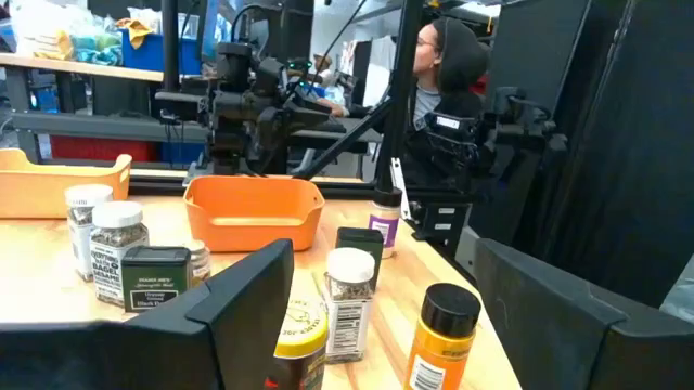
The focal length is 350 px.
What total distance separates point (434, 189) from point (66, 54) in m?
1.990

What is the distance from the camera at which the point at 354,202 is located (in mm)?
807

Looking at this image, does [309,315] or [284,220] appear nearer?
[309,315]

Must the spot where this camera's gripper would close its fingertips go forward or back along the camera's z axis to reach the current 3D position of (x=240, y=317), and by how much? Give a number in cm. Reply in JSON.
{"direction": "back", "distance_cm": 4.2}

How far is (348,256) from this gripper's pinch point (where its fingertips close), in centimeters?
22.3

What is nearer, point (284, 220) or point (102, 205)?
point (102, 205)

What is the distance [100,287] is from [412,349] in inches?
13.58

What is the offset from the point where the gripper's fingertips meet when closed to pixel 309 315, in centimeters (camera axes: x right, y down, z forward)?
(-3.8, 6.1, 13.1)

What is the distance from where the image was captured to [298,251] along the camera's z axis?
0.540 meters

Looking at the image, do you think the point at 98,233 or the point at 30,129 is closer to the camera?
the point at 98,233

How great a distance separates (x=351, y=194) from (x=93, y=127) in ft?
5.820

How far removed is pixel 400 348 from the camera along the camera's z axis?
37.2 centimetres

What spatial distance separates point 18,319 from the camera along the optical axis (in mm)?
341

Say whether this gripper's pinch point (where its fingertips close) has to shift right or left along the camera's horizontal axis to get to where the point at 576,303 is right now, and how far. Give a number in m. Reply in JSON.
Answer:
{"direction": "right", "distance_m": 0.033}

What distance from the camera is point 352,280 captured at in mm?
313

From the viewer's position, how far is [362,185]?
0.901 meters

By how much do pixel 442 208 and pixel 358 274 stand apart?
65.5 cm

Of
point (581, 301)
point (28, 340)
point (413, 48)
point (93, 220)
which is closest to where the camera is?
point (28, 340)

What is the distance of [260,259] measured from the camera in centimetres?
8.9

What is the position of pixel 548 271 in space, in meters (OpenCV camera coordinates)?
(0.046, 0.017, 0.080)

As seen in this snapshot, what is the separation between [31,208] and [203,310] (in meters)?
0.662

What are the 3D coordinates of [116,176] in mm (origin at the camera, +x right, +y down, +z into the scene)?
(-387, -37, 577)

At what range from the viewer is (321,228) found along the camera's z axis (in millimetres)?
631

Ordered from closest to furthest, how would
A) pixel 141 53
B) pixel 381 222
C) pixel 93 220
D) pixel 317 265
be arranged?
pixel 93 220 → pixel 317 265 → pixel 381 222 → pixel 141 53

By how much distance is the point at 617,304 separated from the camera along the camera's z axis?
0.210 feet

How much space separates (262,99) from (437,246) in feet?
1.310

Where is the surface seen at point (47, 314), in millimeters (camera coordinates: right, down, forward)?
(-304, 117, 350)
